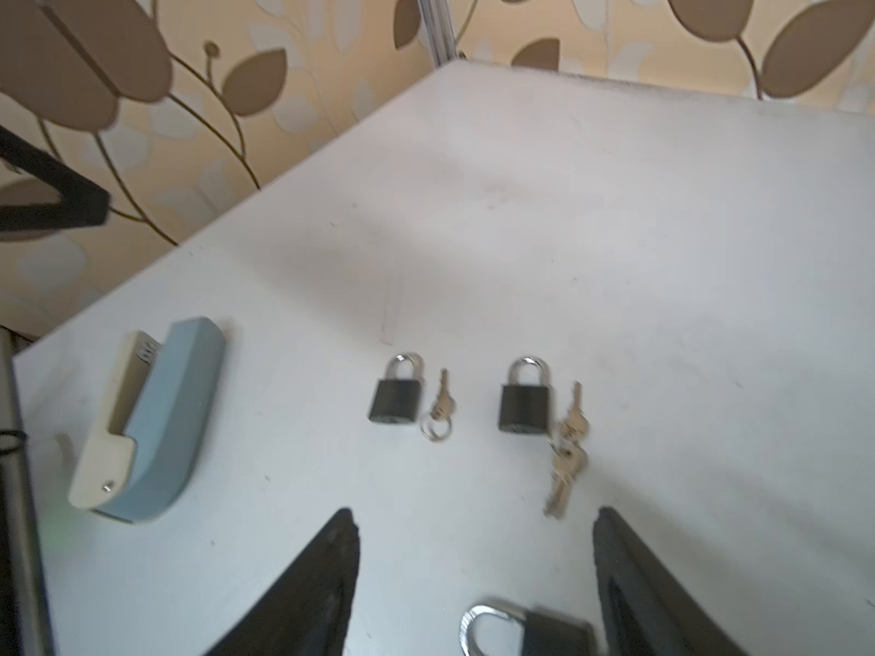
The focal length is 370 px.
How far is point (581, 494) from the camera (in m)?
0.212
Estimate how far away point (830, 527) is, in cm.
18.2
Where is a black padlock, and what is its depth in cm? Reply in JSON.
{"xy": [542, 634], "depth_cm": 17.1}
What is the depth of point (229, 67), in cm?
48.4
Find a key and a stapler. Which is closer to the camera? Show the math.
Key: pixel (571, 458), depth ≈ 22.2 cm
Stapler: pixel (148, 427), depth ≈ 25.5 cm
Comparison: 22.2 < 25.5
Answer: key
